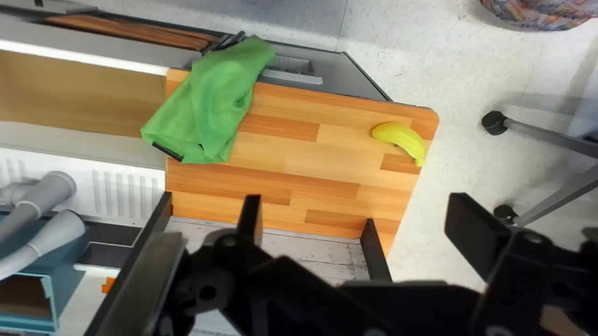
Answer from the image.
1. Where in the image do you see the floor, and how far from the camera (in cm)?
[458, 88], 119.2 centimeters
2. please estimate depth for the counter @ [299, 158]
around 53.3 centimeters
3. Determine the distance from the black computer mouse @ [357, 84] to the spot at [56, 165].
not in this picture
